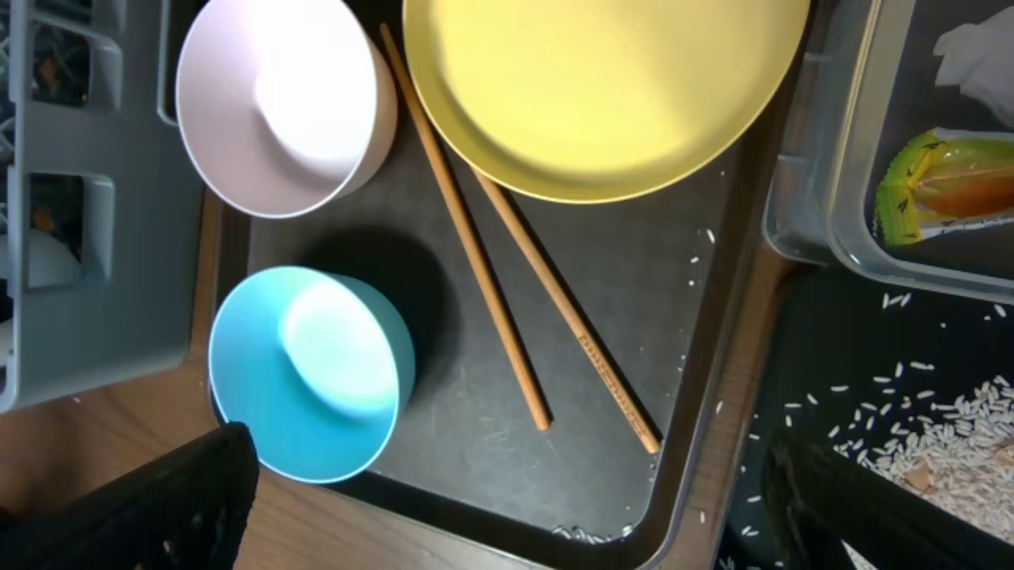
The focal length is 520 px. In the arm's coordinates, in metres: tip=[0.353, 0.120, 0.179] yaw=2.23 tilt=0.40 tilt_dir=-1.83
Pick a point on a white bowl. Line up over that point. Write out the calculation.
White bowl: pixel (287, 97)
Going straight down, the gripper lands at: (592, 311)
Error right in the image: about -0.181 m
Error up in the image: about 0.120 m
Image right, in the arm's axes = (cos(yaw), sin(yaw)) = (cos(2.23), sin(2.23)) = (-0.612, 0.790)
Image up, in the arm's axes = (-sin(yaw), cos(yaw)) = (-0.790, -0.612)
Move = error right * image right + error up * image up = -0.181 * (-0.612, 0.790) + 0.120 * (-0.790, -0.612) = (0.016, -0.216) m
Goal = tip + move = (0.353, 0.120) + (0.016, -0.216) = (0.369, -0.096) m
Distance to move = sqrt(0.016^2 + (-0.216)^2) = 0.217 m
Lined up before the move (within 0.02 m)? 0.217 >= 0.02, so no
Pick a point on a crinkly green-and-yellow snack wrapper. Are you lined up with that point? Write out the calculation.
Crinkly green-and-yellow snack wrapper: pixel (945, 190)
Going straight down, the gripper lands at: (592, 311)
Error right in the image: about 0.144 m
Error up in the image: about 0.060 m
Image right, in the arm's axes = (cos(yaw), sin(yaw)) = (cos(2.23), sin(2.23)) = (-0.612, 0.790)
Image up, in the arm's axes = (-sin(yaw), cos(yaw)) = (-0.790, -0.612)
Move = error right * image right + error up * image up = 0.144 * (-0.612, 0.790) + 0.060 * (-0.790, -0.612) = (-0.136, 0.077) m
Goal = tip + move = (0.353, 0.120) + (-0.136, 0.077) = (0.217, 0.197) m
Distance to move = sqrt((-0.136)^2 + 0.077^2) = 0.156 m
Lined up (within 0.02 m)? 0.156 >= 0.02, so no
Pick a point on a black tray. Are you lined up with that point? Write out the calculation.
Black tray: pixel (498, 482)
Going straight down, the gripper lands at: (592, 311)
Error right in the image: about -0.053 m
Error up in the image: about -0.104 m
Image right, in the arm's axes = (cos(yaw), sin(yaw)) = (cos(2.23), sin(2.23)) = (-0.612, 0.790)
Image up, in the arm's axes = (-sin(yaw), cos(yaw)) = (-0.790, -0.612)
Move = error right * image right + error up * image up = -0.053 * (-0.612, 0.790) + (-0.104) * (-0.790, -0.612) = (0.115, 0.022) m
Goal = tip + move = (0.353, 0.120) + (0.115, 0.022) = (0.468, 0.142) m
Distance to move = sqrt(0.115^2 + 0.022^2) = 0.117 m
Lined up (within 0.02 m)? 0.117 >= 0.02, so no
